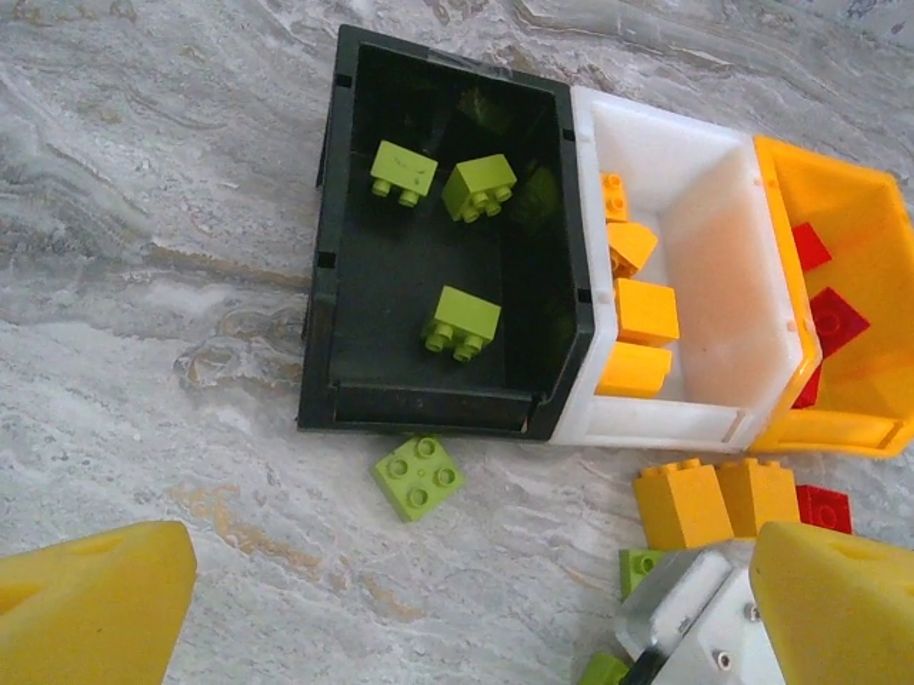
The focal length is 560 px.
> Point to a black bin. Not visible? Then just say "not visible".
[322, 286]
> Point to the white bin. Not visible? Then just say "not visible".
[714, 243]
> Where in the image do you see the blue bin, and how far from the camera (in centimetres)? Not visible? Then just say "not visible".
not visible
